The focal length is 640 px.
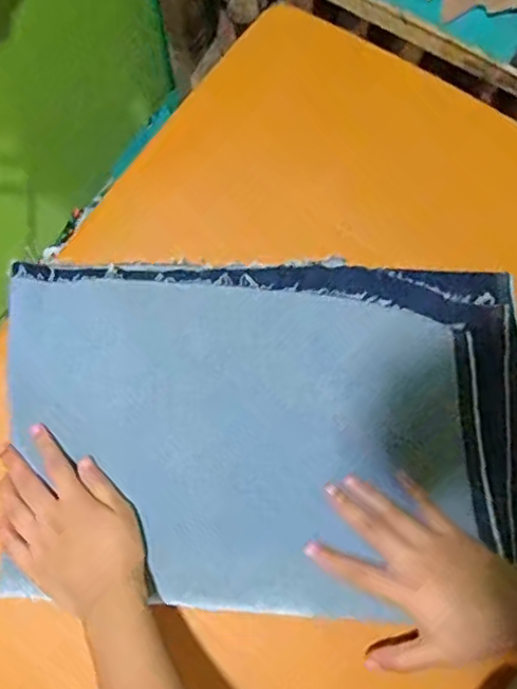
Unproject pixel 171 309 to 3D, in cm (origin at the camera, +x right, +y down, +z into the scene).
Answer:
(-7.0, -2.8, 51.8)

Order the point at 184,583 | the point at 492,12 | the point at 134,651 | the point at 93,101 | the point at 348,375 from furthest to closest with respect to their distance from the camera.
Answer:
the point at 93,101 → the point at 492,12 → the point at 348,375 → the point at 184,583 → the point at 134,651

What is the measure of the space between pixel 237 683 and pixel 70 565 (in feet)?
0.516

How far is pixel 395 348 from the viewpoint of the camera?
0.522 metres

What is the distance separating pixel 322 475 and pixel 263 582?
94mm

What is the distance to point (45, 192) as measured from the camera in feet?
3.709

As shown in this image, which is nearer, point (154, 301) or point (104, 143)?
point (154, 301)

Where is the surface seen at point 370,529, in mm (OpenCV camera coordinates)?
(82, 136, 469)

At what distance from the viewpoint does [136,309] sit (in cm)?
51.7

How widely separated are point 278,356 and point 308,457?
0.274 ft

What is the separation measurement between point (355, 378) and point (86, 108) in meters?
0.784

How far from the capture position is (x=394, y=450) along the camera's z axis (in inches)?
19.88

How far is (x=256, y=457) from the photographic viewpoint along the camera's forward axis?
511mm

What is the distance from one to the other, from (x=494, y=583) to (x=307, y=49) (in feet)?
1.558

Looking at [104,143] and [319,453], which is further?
[104,143]

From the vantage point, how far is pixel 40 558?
1.482 ft

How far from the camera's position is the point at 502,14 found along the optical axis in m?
0.706

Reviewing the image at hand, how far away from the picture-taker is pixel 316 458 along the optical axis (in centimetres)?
51.0

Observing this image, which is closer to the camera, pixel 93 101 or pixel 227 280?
pixel 227 280

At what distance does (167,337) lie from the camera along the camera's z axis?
0.518 metres

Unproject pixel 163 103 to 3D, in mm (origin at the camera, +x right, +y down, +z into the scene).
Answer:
(-176, -445, 1197)

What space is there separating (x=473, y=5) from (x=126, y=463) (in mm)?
607

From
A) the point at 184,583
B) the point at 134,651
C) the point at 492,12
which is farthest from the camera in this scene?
the point at 492,12
